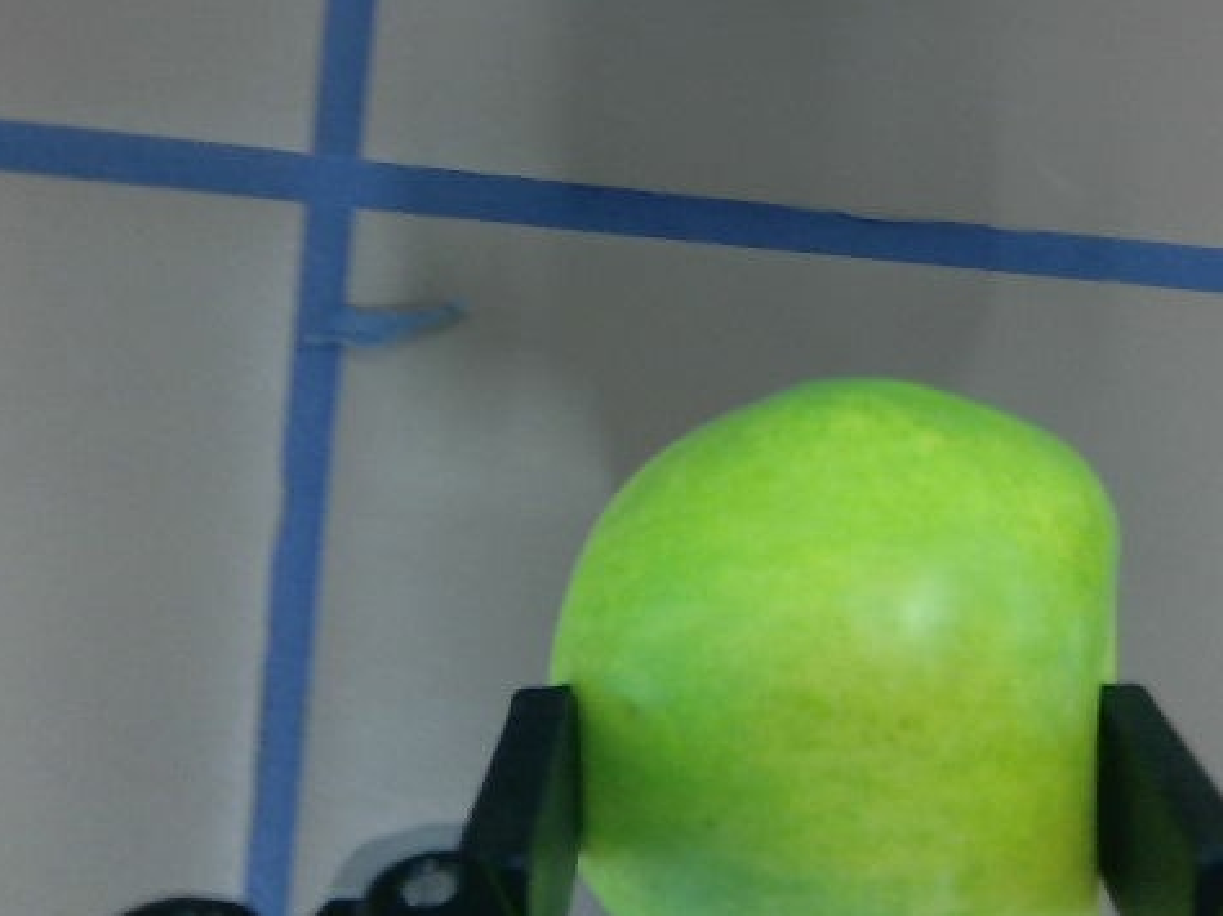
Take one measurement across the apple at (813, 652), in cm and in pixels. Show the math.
Actual span ~ 7.3 cm
Opposite edges: (553, 652), (1113, 652)
Apparent span = 1113 - 553 = 560 px
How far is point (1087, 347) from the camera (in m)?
0.271
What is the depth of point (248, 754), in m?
0.254
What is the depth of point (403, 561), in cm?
25.4
